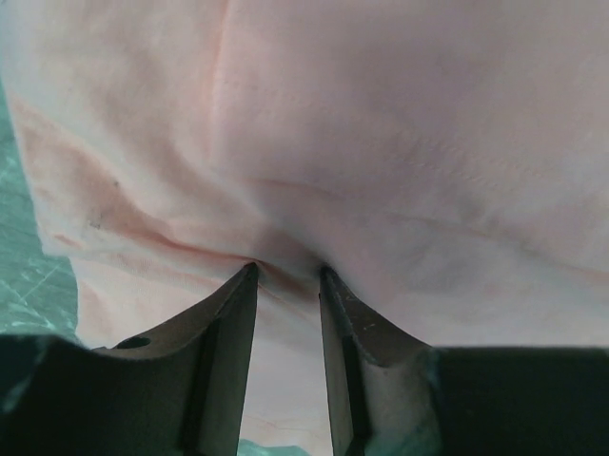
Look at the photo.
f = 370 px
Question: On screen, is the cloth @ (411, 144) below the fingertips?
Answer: No.

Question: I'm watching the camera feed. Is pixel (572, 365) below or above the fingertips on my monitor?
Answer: Pixel (572, 365) appears below the fingertips in the frame.

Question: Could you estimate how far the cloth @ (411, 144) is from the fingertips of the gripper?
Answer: Measured at the fingertips, my distance to the cloth @ (411, 144) is 6.9 cm.

